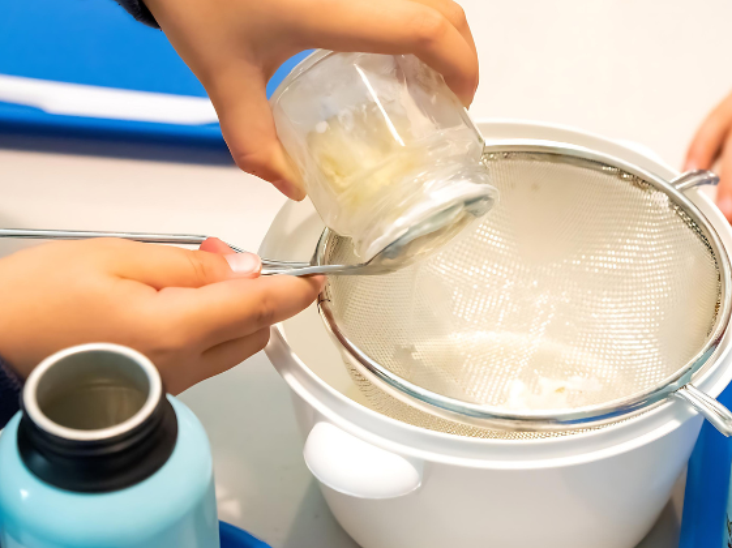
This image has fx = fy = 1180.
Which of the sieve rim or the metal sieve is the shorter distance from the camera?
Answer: The sieve rim.
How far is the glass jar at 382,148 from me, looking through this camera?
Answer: 16.6 inches.
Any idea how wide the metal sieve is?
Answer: 7.0 inches.
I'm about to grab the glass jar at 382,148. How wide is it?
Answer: 2.6 inches.
